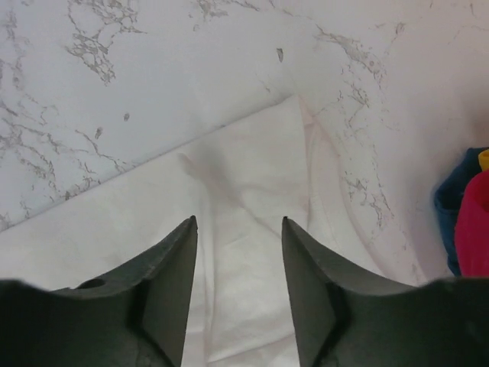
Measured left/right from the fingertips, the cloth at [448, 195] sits 17.4 cm right.
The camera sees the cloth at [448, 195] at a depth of 24.6 cm.
